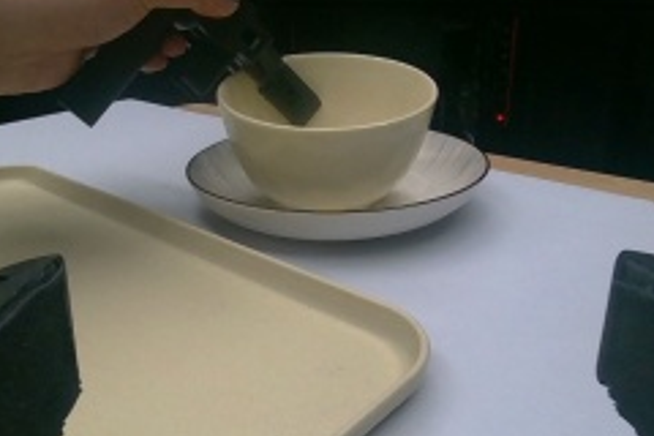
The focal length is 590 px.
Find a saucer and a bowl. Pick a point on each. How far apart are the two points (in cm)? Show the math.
Saucer: at (453, 164), depth ≈ 36.8 cm
Bowl: at (322, 164), depth ≈ 31.0 cm
Offset across the image ≈ 8.5 cm
Depth offset = 36.8 - 31.0 = 5.8 cm
Total distance = √(offset across the image² + depth offset²) = √(8.5² + 5.8²) = 10.3 cm
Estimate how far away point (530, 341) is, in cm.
23.2
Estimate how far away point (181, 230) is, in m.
0.313
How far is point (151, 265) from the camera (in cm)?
30.1
